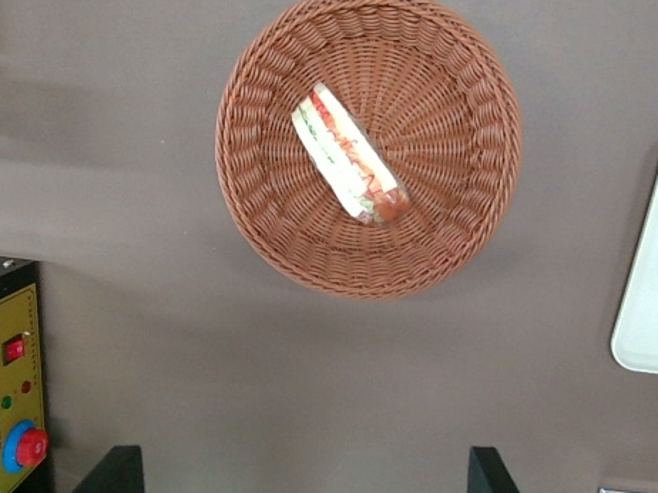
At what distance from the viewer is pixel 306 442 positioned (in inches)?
26.38

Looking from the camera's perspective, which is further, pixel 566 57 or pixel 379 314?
pixel 379 314

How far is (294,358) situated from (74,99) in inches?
14.47

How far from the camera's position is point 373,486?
2.220 feet

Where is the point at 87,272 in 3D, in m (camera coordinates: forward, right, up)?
(0.643, -0.276, -0.031)

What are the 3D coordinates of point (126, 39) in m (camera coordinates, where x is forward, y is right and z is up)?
(0.581, -0.206, 0.210)

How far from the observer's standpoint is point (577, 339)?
61.2 cm

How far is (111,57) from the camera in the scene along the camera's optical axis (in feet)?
1.925

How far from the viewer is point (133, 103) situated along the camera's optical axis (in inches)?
23.44

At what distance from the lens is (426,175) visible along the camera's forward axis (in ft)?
1.898

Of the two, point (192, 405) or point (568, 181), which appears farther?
point (192, 405)

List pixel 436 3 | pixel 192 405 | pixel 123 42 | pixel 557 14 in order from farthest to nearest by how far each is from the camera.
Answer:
1. pixel 192 405
2. pixel 123 42
3. pixel 557 14
4. pixel 436 3

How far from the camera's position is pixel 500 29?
54.8 cm

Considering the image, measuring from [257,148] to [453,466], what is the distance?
0.444 metres

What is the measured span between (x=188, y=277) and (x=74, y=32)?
0.907 feet

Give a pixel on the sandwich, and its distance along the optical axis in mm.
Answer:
[348, 157], 493 mm

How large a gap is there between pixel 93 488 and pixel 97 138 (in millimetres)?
549

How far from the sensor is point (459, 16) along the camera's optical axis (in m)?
0.496

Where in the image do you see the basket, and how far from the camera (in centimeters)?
(462, 71), 53.4 centimeters
